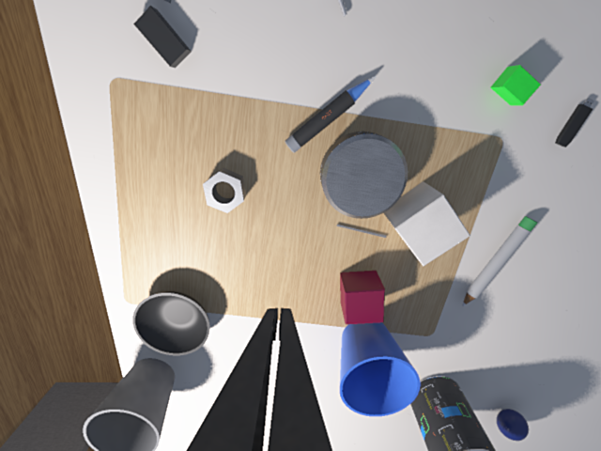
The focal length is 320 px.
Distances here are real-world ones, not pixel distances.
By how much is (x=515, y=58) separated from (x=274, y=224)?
0.951 feet

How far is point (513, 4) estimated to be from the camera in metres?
0.292

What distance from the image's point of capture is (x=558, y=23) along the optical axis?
29.8 cm

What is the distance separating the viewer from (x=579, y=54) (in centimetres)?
30.8

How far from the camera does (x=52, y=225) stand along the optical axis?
53.93 inches

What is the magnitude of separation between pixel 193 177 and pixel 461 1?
306mm

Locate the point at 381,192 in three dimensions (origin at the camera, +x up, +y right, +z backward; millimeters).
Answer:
(33, 81, -319)

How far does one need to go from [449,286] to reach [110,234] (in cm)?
41.1

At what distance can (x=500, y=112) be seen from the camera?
0.326 m

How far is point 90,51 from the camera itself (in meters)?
0.301

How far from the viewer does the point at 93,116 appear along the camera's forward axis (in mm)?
322

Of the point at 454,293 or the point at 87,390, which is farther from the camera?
the point at 87,390

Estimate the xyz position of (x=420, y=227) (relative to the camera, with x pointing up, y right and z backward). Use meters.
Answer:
(-0.002, 0.117, -0.313)

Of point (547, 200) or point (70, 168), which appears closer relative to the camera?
point (547, 200)

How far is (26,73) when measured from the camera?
1.154m

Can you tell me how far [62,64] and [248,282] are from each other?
0.290 m
